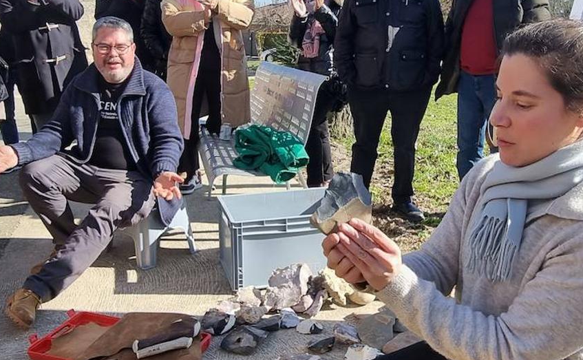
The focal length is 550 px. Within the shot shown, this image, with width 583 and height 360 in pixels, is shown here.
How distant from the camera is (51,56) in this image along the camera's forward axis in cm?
480

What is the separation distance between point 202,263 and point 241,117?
5.24 feet

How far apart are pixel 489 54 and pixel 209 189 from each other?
91.8 inches

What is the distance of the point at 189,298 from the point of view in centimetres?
335

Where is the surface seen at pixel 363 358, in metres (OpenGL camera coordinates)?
(0.35, -0.87, -2.69)

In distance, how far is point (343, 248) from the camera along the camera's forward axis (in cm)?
151

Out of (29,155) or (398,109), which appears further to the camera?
(398,109)

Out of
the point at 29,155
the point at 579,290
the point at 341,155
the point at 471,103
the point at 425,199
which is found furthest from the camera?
the point at 341,155

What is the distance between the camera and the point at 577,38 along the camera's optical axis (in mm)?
1409

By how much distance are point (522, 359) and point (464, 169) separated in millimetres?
3188

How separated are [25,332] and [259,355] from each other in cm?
130

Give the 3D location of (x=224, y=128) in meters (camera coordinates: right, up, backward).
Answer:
(-0.63, 0.48, -5.13)

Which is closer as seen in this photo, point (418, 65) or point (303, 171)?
point (418, 65)

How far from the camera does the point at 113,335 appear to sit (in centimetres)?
275

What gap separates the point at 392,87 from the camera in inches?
166

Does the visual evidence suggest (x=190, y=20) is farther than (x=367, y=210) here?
Yes

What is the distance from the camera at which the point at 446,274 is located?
183 cm

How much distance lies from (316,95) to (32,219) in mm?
2610

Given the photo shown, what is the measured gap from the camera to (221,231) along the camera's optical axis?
12.0 ft

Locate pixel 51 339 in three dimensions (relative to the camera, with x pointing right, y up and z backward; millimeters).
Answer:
(-1220, -813, -2812)

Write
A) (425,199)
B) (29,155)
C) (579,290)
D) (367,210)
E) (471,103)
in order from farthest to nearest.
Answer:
(425,199) > (471,103) > (29,155) > (367,210) > (579,290)

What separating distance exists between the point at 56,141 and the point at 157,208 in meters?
0.83

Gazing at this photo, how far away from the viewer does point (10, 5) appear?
15.1 ft
